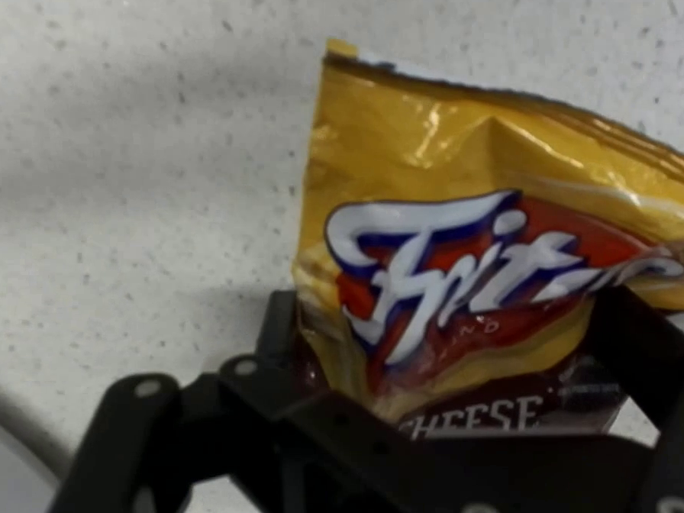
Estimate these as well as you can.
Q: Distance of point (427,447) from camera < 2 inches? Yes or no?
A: no
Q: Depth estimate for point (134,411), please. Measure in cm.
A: 9.8 centimetres
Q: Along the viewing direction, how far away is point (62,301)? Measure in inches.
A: 6.8 inches
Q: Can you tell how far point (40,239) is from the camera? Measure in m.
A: 0.162 metres
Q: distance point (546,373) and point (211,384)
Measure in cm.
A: 8.6 centimetres
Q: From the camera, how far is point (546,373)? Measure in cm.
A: 14.6 centimetres
